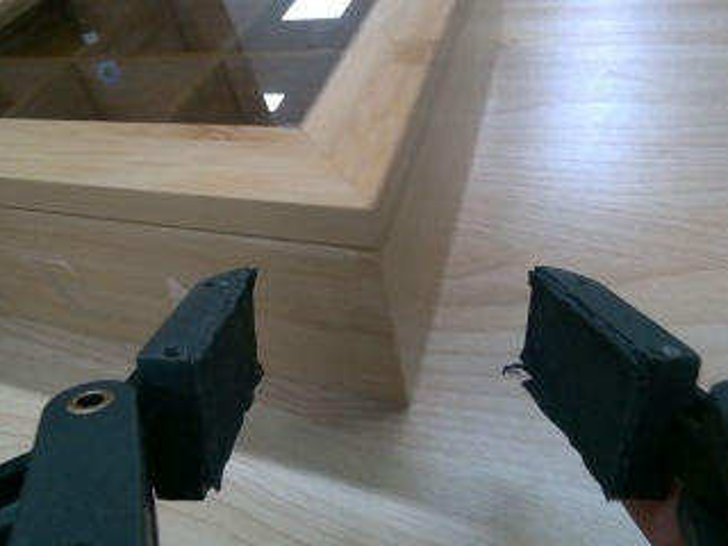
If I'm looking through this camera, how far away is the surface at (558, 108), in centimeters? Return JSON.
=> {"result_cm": 24.1}
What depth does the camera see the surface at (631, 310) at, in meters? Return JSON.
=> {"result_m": 0.080}
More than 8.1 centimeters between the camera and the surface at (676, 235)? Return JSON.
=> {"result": true}
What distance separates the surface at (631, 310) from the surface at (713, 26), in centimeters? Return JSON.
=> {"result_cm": 26.8}
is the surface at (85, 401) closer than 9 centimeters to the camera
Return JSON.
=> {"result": true}
